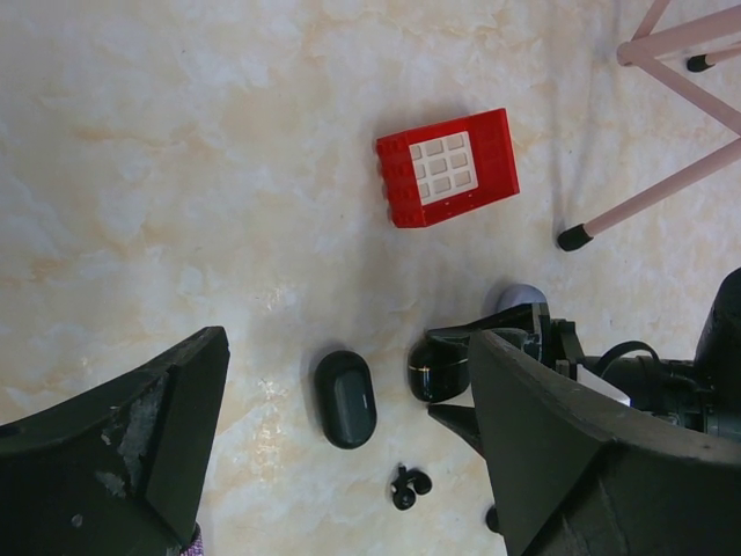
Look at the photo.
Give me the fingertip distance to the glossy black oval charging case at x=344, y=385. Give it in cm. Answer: 17.9
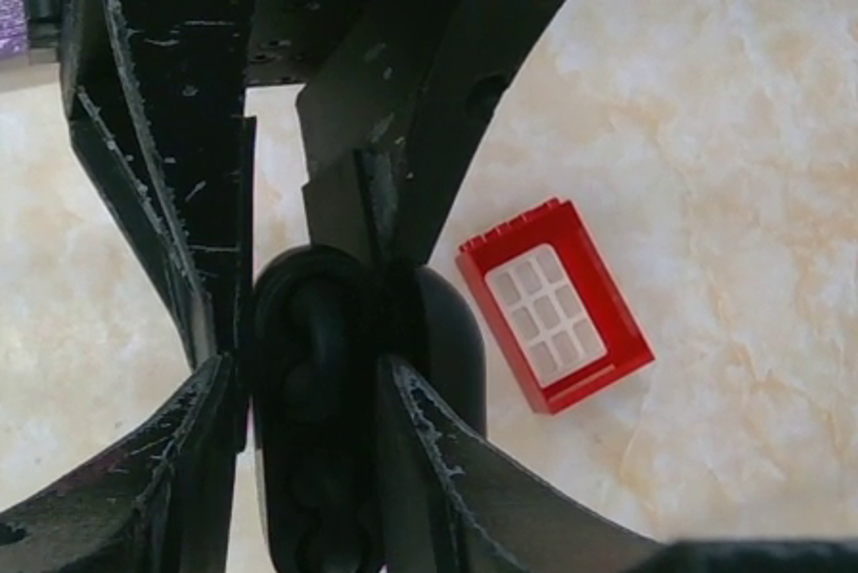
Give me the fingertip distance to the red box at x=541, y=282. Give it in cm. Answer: 34.3
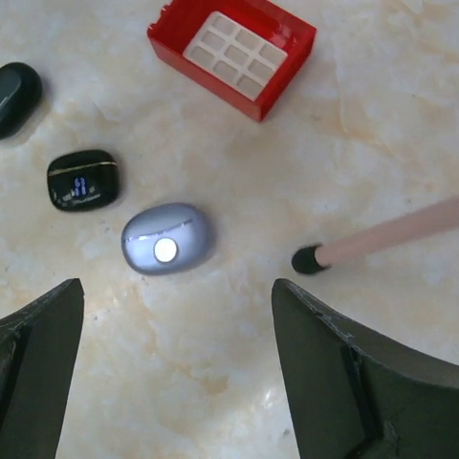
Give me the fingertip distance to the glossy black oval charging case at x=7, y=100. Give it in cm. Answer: 24.4
